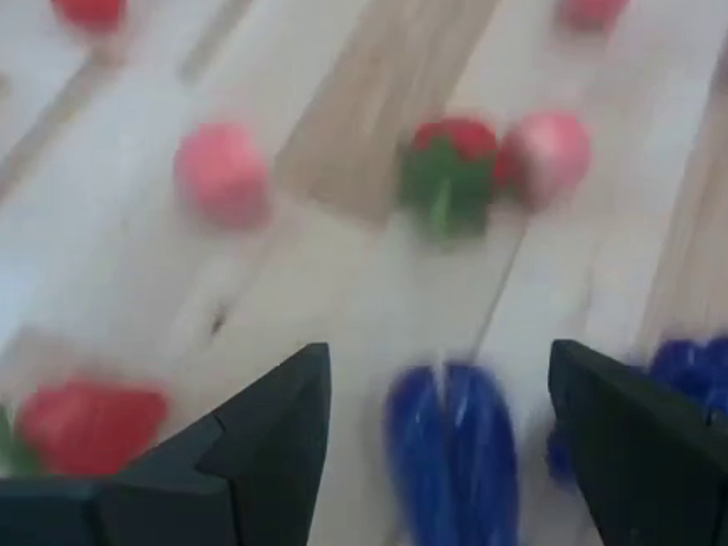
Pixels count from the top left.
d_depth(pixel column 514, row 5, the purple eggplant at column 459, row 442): 9.9 cm.
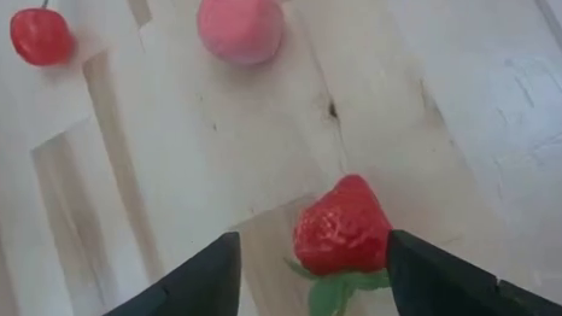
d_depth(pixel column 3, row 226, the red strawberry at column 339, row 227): 8.1 cm.
